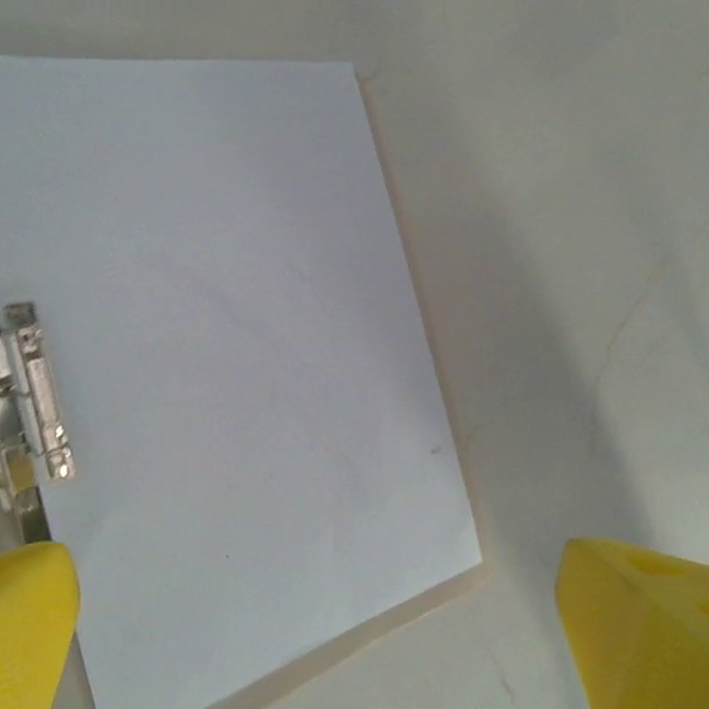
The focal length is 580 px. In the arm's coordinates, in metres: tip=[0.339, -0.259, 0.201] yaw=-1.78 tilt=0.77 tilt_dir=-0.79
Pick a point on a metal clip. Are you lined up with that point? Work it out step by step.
Metal clip: at (15, 389)
Going straight down, the gripper lands at: (124, 501)
Offset right in the image ~ -0.045 m
Offset up in the image ~ 0.046 m
Image right, in the arm's axes = (cos(yaw), sin(yaw)) = (cos(-1.78), sin(-1.78)) = (-0.208, -0.978)
Image up, in the arm's axes = (-sin(yaw), cos(yaw)) = (0.978, -0.208)
Move = offset right * image right + offset up * image up = -0.045 * (-0.208, -0.978) + 0.046 * (0.978, -0.208) = (0.054, 0.034) m
Goal = tip + move = (0.339, -0.259) + (0.054, 0.034) = (0.393, -0.225) m
Distance to move = sqrt(0.054**2 + 0.034**2) = 0.064 m
Lined up (within 0.02 m)? 0.064 >= 0.02, so no
